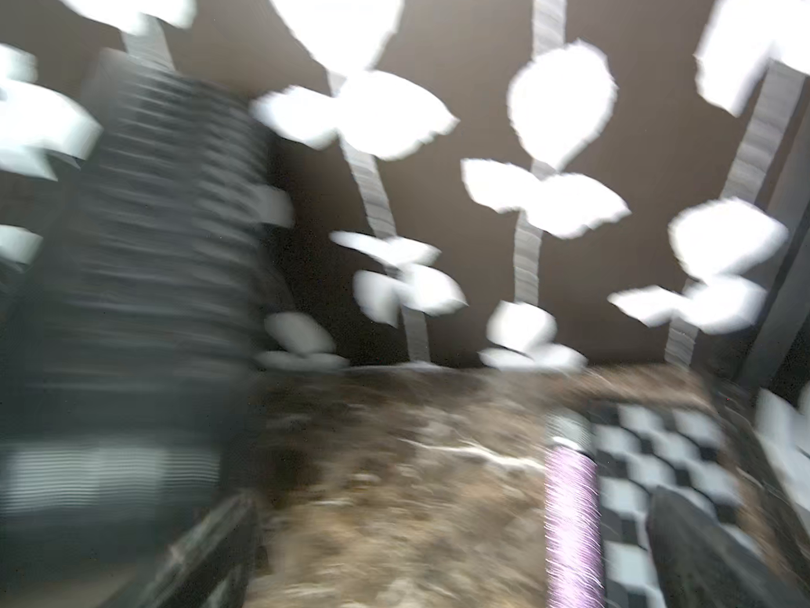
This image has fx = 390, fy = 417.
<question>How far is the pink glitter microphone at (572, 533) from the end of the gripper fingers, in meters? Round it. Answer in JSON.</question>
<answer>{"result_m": 0.38}</answer>
